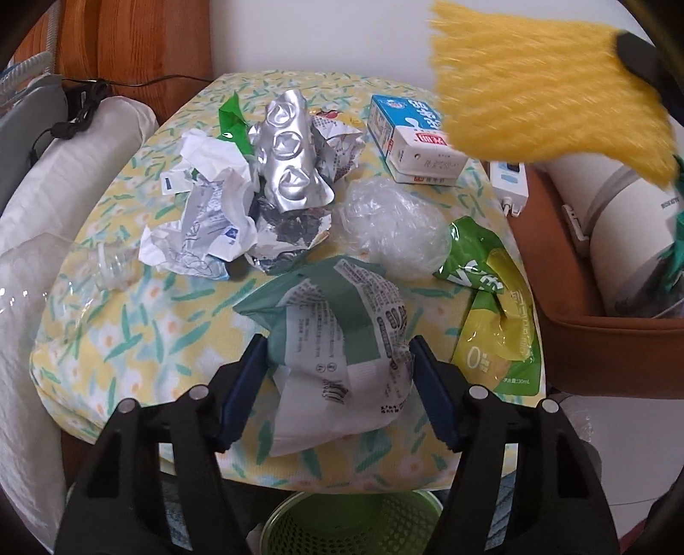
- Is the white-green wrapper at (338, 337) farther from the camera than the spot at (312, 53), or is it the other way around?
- the spot at (312, 53)
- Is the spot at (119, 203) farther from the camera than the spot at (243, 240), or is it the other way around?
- the spot at (119, 203)
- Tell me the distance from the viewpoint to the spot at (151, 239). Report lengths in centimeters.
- 11.9 cm
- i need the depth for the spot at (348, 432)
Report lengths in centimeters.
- 10.0 cm
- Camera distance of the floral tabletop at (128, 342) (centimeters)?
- 11.5 cm
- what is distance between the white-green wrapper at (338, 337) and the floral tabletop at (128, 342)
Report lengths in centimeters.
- 12.4 cm
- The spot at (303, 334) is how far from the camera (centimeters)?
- 11.0 cm
